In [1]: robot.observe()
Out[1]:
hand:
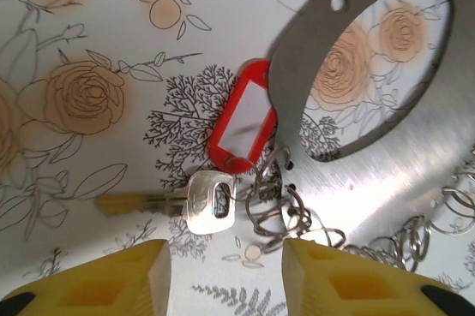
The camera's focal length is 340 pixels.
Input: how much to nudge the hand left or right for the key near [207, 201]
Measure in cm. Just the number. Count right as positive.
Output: -0.7
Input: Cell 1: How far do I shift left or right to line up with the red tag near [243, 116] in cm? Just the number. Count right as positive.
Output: +0.7
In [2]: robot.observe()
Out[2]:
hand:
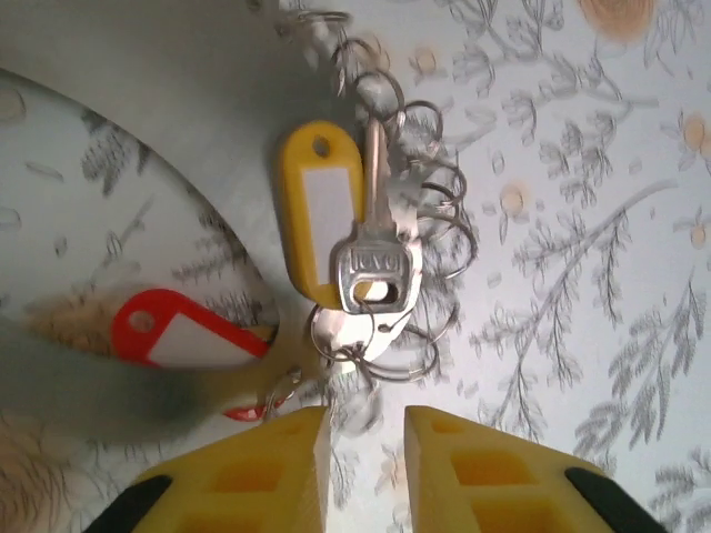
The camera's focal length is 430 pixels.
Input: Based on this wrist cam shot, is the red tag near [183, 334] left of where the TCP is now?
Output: yes
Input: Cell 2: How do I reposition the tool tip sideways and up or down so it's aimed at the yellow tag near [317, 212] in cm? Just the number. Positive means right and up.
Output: [-1.3, +3.6]
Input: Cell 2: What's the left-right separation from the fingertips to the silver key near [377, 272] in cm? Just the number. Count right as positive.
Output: +0.3
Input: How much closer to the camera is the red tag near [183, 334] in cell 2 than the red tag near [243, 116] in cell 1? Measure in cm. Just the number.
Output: 2.4
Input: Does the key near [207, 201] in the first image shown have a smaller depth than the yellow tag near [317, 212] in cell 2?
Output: no
